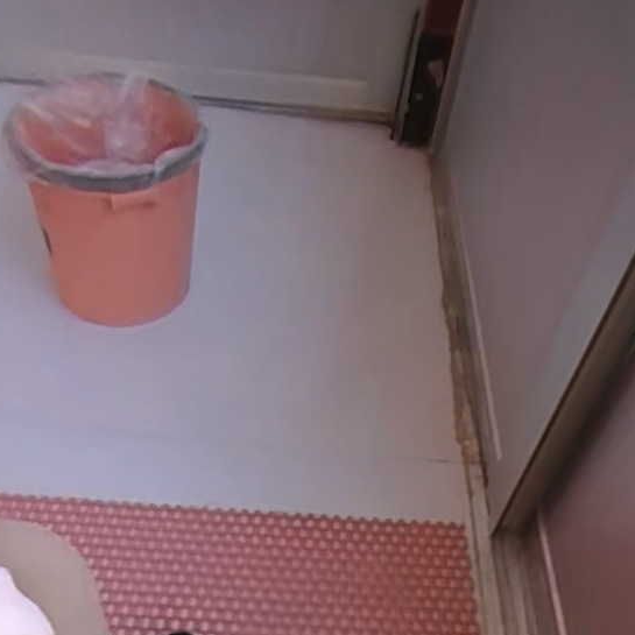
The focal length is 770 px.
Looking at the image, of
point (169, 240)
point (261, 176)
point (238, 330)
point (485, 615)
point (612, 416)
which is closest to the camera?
point (612, 416)

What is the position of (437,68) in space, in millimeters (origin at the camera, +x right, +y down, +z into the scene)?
(206, -429, 1317)

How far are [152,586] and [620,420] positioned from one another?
0.51 m

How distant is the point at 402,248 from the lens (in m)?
1.42

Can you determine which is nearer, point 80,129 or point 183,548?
point 183,548

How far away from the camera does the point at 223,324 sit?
5.785ft

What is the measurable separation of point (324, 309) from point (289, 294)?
0.299ft

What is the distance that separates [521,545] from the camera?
2.905 ft

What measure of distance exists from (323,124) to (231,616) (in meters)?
0.79

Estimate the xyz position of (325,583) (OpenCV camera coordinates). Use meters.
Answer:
(0.009, 0.295, 0.852)

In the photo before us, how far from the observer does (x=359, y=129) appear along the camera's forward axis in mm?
1299

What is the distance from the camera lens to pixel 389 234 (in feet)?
4.69

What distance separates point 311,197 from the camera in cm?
144.7

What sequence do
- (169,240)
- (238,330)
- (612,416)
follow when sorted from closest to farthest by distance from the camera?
(612,416) < (169,240) < (238,330)

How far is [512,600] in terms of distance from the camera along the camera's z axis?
859mm

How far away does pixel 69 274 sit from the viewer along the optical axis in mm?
965

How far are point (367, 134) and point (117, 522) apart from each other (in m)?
0.78

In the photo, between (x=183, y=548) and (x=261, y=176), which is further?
(x=261, y=176)

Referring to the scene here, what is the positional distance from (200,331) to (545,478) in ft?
3.56

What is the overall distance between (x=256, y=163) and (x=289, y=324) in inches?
15.38

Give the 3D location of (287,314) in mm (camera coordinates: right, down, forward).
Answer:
(-66, -8, 1674)

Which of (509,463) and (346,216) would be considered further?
(346,216)

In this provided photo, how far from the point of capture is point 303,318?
164.1 cm
